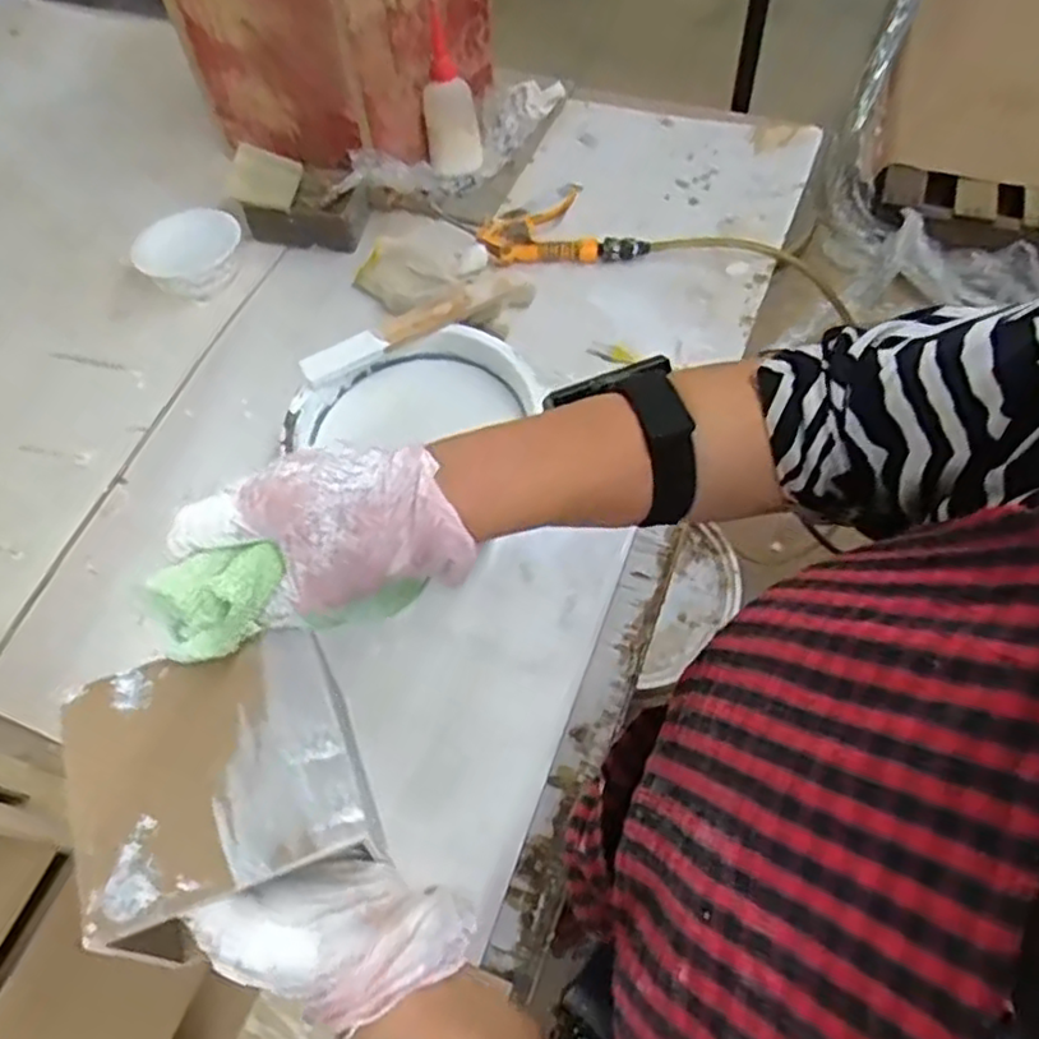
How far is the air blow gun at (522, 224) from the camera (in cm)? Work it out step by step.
Edges: (482, 245), (648, 241)
Real size ~ 18.5 cm
Size in the image = sqrt((648 - 482)**2 + (245 - 241)**2) = 166 px
Focal length ~ 810 px
Distance from the camera = focal length * real size / size in the image = 810 * 18.5 / 166 = 90.3 cm
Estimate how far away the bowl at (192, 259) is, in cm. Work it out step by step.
Edges: (129, 251), (235, 251)
Real size ~ 11.5 cm
Size in the image = 235 - 129 = 106 px
Distance from the camera = focal length * real size / size in the image = 810 * 11.5 / 106 = 87.9 cm
